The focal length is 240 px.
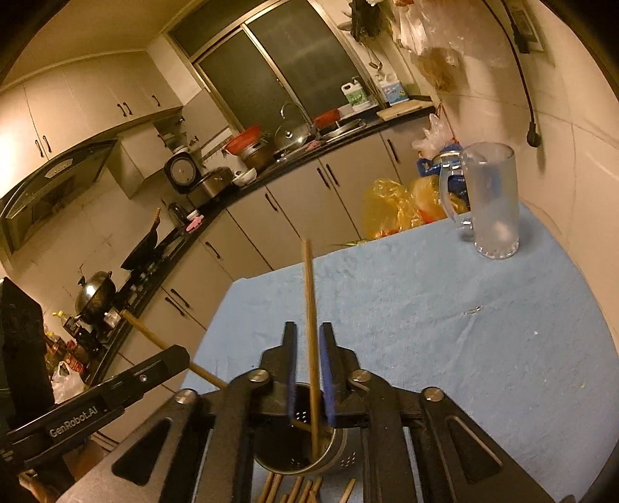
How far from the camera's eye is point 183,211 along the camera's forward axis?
162.7 centimetres

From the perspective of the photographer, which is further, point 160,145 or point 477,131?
point 160,145

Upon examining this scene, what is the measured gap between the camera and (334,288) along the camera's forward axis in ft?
1.317

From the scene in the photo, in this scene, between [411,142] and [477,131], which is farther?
[411,142]

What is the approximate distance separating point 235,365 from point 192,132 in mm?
2039

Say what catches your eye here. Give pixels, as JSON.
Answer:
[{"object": "paler chopstick", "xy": [310, 329]}]

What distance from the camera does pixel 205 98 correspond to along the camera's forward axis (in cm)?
144.7

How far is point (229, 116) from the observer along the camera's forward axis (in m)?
1.597

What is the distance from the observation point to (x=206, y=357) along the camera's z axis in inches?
16.90

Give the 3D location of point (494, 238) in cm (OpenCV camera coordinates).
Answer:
(26.3, -3.9, 25.1)

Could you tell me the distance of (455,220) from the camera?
11.92 inches

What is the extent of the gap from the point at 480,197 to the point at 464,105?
0.657m

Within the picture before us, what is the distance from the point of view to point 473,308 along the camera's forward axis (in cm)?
23.7

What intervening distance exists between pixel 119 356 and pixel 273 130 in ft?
6.043

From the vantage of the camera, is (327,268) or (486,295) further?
(327,268)

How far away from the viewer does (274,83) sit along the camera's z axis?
1.418 meters

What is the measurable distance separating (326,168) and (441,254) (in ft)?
3.430

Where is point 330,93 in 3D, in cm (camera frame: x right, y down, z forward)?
(18.9, -130.0, 142.3)
